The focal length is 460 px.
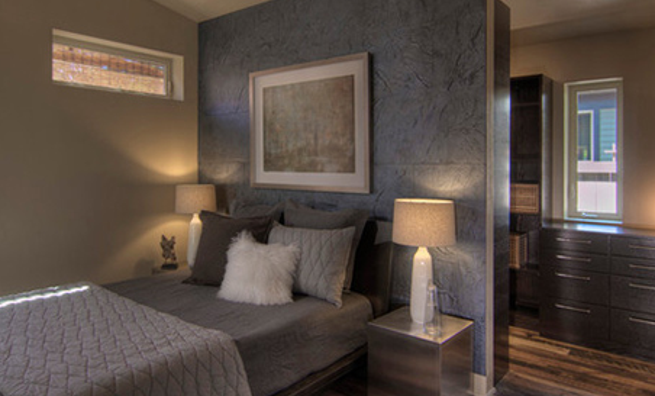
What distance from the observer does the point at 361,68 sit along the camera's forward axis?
10.5 feet

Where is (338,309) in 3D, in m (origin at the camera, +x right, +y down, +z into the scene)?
(0.06, 0.65, 2.70)

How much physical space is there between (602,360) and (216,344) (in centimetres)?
282

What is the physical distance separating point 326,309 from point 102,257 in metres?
2.13

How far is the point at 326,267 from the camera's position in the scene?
9.13 feet

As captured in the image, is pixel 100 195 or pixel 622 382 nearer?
pixel 622 382

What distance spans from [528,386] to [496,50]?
2079 mm

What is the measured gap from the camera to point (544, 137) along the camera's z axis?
430cm

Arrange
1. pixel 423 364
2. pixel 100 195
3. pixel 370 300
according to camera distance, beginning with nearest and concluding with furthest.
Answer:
pixel 423 364 < pixel 370 300 < pixel 100 195

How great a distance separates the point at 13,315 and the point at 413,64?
8.80ft

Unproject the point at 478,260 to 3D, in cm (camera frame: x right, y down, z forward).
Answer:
(90, 37, 280)

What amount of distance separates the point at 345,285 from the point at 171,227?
2.03 m

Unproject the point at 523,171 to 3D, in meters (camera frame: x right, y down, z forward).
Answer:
(1.83, -0.25, 4.38)

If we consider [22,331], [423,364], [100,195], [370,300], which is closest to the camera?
[22,331]

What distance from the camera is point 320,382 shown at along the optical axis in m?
2.56

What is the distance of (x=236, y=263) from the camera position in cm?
279

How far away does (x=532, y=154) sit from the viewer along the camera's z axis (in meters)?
4.30

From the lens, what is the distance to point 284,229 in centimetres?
308

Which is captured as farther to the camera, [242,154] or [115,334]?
[242,154]

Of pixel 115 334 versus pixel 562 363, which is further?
pixel 562 363

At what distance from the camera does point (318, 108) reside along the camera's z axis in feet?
11.5

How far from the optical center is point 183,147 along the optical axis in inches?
169

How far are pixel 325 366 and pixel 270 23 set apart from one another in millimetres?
2693
